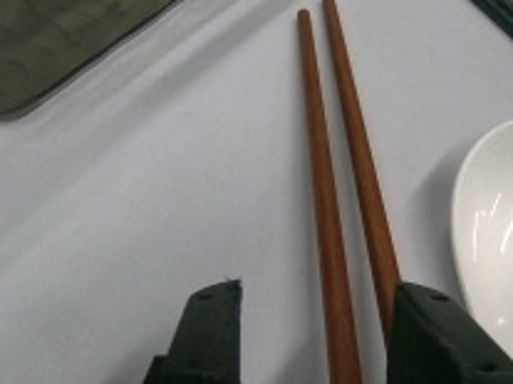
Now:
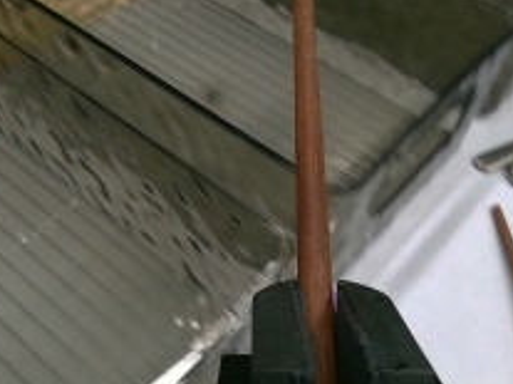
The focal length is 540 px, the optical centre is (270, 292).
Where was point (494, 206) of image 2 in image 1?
out of view
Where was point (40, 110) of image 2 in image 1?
out of view
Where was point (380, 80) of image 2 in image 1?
out of view
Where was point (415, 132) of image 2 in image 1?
out of view
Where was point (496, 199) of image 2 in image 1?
out of view
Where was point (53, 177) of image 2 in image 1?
out of view
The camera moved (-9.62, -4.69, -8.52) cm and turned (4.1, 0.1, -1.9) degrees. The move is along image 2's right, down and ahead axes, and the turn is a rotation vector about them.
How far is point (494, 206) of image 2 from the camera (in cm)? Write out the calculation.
In image 1: out of view, so can't triangulate
Estimated depth ≈ 28.7 cm
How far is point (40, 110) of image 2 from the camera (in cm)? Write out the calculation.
In image 1: out of view, so can't triangulate
Estimated depth ≈ 23.6 cm
